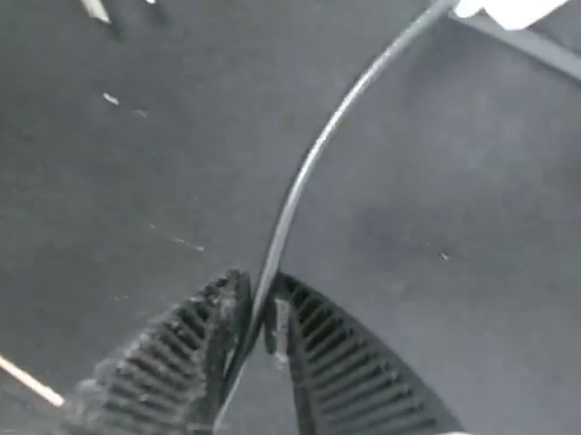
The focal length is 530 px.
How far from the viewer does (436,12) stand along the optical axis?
0.131m

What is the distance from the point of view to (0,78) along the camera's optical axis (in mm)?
145

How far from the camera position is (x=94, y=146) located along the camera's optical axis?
0.154 meters

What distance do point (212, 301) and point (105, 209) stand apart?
0.064 m

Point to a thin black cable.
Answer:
[306, 172]

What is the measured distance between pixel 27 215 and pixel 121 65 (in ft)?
0.191

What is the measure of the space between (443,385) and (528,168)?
0.086 meters

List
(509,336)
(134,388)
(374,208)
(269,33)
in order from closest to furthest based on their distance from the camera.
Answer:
(134,388) → (269,33) → (374,208) → (509,336)

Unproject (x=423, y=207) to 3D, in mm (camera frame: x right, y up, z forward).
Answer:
(40, 3, 161)

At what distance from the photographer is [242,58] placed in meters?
0.141

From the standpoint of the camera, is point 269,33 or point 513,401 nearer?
point 269,33

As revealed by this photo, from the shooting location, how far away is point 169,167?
15.7 centimetres

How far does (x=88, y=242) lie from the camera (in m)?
0.169

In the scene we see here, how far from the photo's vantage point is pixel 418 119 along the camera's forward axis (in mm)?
148

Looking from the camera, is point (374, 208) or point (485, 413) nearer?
point (374, 208)

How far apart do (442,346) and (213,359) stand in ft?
0.350

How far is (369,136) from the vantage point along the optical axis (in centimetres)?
15.1

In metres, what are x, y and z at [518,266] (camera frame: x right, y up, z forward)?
(0.072, -0.015, 0.170)
